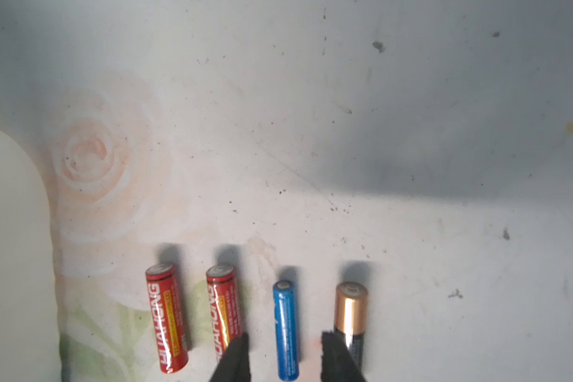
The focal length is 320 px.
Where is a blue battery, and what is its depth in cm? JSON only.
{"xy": [284, 291], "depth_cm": 14.4}
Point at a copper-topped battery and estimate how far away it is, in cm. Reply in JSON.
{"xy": [350, 323], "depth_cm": 13.8}
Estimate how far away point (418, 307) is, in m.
0.145
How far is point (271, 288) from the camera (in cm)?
15.4
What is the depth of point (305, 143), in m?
0.141
